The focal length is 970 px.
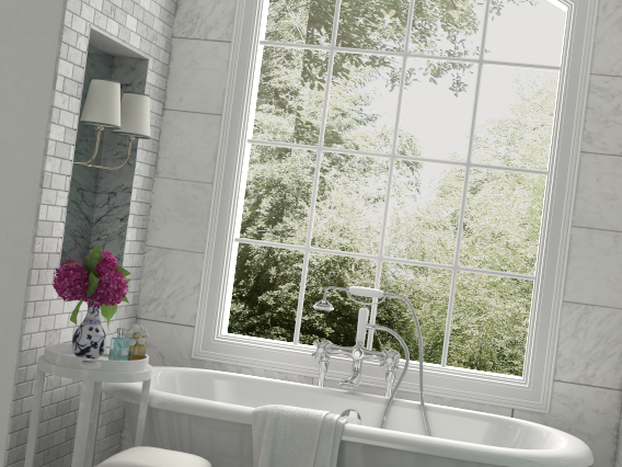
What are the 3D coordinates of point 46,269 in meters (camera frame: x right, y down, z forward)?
(-1.11, 0.15, 4.10)

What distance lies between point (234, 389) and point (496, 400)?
128cm

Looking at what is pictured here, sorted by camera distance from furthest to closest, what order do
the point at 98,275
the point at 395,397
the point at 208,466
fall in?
the point at 395,397, the point at 98,275, the point at 208,466

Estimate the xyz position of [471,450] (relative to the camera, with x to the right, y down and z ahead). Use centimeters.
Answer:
(61, 82, 370)

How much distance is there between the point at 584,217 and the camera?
4691mm

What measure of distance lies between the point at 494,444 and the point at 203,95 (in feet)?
7.52

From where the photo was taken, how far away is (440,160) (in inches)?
192

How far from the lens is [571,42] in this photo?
4720mm

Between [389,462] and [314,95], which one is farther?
[314,95]

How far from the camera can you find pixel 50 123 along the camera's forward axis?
3.96 metres

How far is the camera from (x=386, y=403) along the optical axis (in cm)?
458

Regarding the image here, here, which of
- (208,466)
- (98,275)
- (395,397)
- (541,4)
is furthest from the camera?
(541,4)

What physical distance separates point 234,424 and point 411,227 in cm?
623

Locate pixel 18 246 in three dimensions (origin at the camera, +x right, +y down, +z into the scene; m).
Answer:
(-1.20, 0.05, 3.98)

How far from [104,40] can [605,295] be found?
2655 mm

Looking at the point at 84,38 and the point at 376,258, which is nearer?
the point at 84,38

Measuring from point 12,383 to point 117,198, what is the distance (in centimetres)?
123

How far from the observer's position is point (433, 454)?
146 inches

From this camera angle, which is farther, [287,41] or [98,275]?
[287,41]

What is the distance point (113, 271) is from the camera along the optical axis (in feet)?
12.7

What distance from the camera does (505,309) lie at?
9754 mm

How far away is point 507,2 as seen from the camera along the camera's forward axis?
9816 millimetres

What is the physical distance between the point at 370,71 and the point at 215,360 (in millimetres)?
5665
